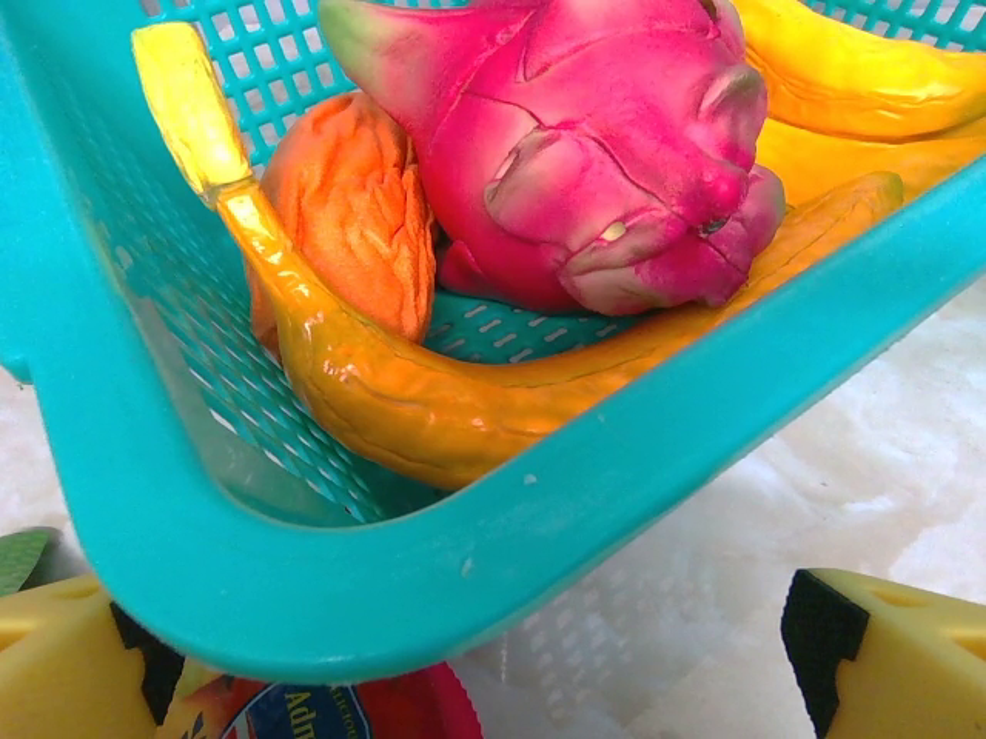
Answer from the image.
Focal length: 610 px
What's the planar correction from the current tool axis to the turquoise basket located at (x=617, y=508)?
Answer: Right: 13 millimeters, then up: 34 millimeters
